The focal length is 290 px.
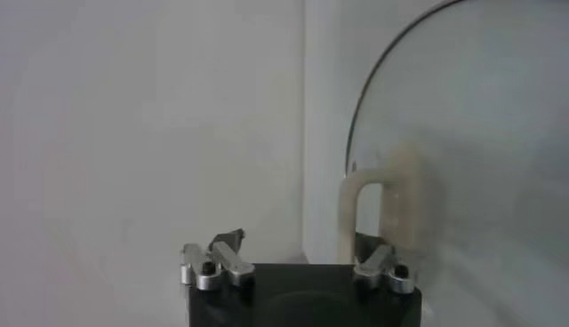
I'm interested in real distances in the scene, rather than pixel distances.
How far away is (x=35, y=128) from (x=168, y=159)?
195mm

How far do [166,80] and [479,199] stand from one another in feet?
1.45

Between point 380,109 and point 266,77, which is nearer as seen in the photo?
point 380,109

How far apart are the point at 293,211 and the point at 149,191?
0.844 ft

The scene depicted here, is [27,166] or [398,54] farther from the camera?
[27,166]

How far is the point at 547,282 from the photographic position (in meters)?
0.13

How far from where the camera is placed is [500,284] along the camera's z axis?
15.1cm

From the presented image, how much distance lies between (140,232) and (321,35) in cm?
43.7

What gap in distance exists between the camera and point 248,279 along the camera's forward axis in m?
0.15

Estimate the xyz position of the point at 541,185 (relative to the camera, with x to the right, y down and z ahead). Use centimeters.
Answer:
(11.3, 0.9, 12.8)

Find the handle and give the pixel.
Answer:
(382, 200)

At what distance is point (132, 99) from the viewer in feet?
1.48

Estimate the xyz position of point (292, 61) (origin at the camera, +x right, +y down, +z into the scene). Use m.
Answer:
(0.010, -0.170, 0.481)

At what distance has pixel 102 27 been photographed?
1.383 feet

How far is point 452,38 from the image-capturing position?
169mm

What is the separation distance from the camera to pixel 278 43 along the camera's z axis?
471 mm

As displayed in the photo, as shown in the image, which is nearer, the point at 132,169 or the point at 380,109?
the point at 380,109

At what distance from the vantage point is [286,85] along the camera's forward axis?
19.30 inches
